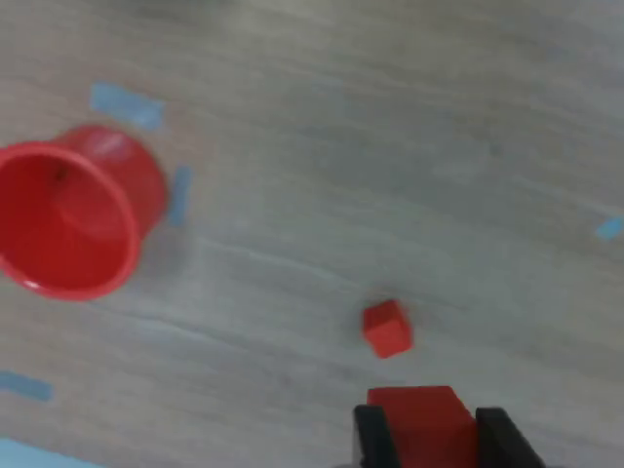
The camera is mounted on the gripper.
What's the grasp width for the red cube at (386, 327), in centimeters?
Somewhere near 3.2 cm.
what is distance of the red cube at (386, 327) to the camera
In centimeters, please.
Approximately 39.0 cm.
